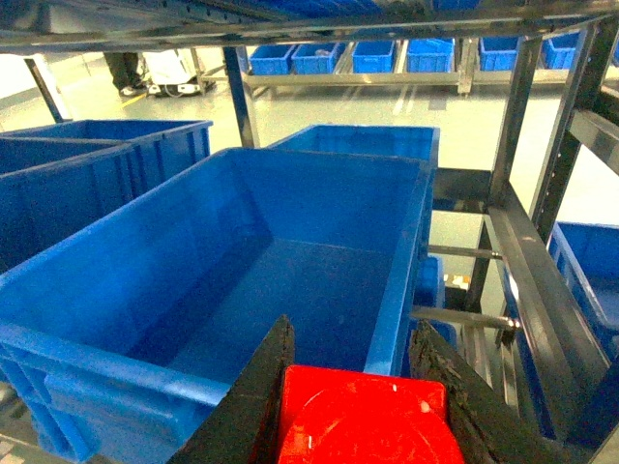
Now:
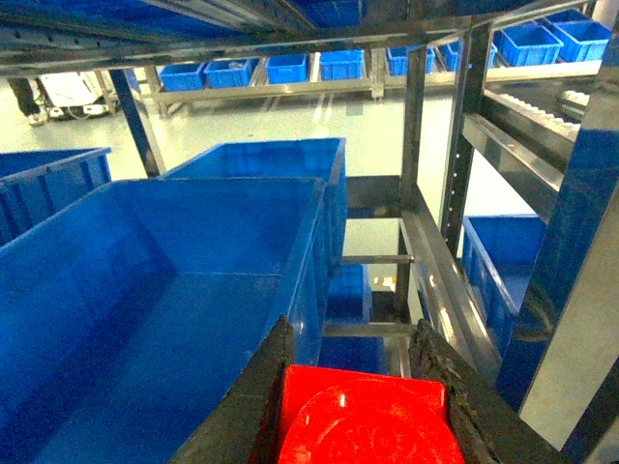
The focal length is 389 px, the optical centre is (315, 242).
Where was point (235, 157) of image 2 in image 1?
[327, 138]
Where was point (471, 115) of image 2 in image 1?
[583, 111]
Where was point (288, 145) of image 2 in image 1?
[380, 131]
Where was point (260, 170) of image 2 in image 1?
[349, 153]
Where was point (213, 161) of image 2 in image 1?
[307, 141]
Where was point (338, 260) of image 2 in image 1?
[425, 245]
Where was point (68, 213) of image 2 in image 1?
[194, 171]
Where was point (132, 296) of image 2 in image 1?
[233, 254]
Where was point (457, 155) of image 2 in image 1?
[559, 154]
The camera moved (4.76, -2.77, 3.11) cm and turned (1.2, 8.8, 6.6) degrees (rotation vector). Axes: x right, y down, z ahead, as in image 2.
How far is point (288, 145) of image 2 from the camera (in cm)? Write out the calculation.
In image 1: (380, 131)
Lens distortion: small
With the camera's turn undone = (380, 131) rotated by (-1.2, -8.8, -6.6) degrees = (307, 138)
Parallax in x = 307 - 288 = 19 px
Pixels from centre = 307 - 315 = -8 px
Depth = (focal length × move right - pixels from centre × move ahead) / parallax = (389 × 4.76 - (-8) × 3.11) / 19 = (1851.64 - (-24.88)) / 19 = 1876.52 / 19 = 98.8 cm
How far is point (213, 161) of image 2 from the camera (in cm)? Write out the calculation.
In image 1: (307, 141)
Lens distortion: small
With the camera's turn undone = (307, 141) rotated by (-1.2, -8.8, -6.6) degrees = (236, 153)
Parallax in x = 236 - 213 = 23 px
Pixels from centre = 236 - 315 = -79 px
Depth = (focal length × move right - pixels from centre × move ahead) / parallax = (389 × 4.76 - (-79) × 3.11) / 23 = (1851.64 - (-245.69)) / 23 = 2097.33 / 23 = 91.2 cm
